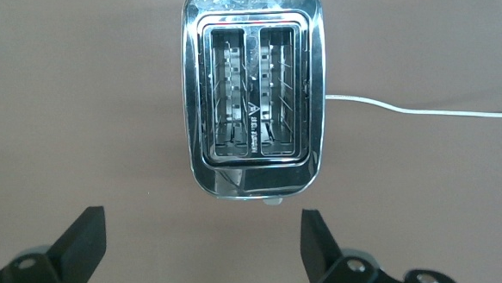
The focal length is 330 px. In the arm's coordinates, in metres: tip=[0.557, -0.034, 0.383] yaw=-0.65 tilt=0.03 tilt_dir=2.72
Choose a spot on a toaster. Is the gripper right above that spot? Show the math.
Toaster: at (251, 108)
Where the gripper would land: (223, 119)
Error right in the picture ≈ 0.032 m
Error up in the picture ≈ 0.021 m
Picture right, in the arm's axes = (cos(yaw), sin(yaw)) = (cos(-0.65), sin(-0.65)) = (0.796, -0.605)
Picture up, in the arm's axes = (-sin(yaw), cos(yaw)) = (0.605, 0.796)
Move = error right · picture right + error up · picture up = 0.032 · (0.796, -0.605) + 0.021 · (0.605, 0.796) = (0.038, -0.003) m
New position = tip + move = (0.557, -0.034) + (0.038, -0.003) = (0.595, -0.037) m
Distance to move = √(0.038² + (-0.003)²) = 0.038 m
Lined up (within 0.02 m)? 0.038 ≥ 0.02, so no
